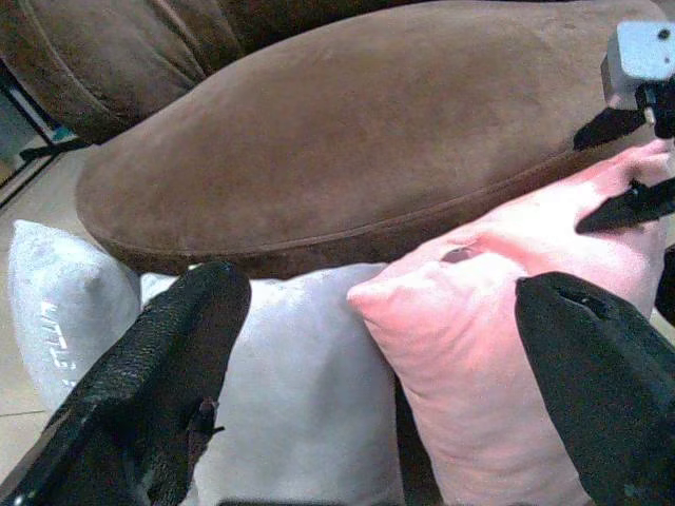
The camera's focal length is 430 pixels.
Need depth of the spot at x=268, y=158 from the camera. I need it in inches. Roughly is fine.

16 inches

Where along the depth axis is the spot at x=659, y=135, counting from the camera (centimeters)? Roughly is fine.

25 centimeters

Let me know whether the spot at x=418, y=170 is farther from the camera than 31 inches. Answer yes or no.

no

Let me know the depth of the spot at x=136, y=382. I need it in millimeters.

59 millimeters

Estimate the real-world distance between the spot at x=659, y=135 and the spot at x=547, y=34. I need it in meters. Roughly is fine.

0.22 meters

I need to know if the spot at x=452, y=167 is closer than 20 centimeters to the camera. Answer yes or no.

no

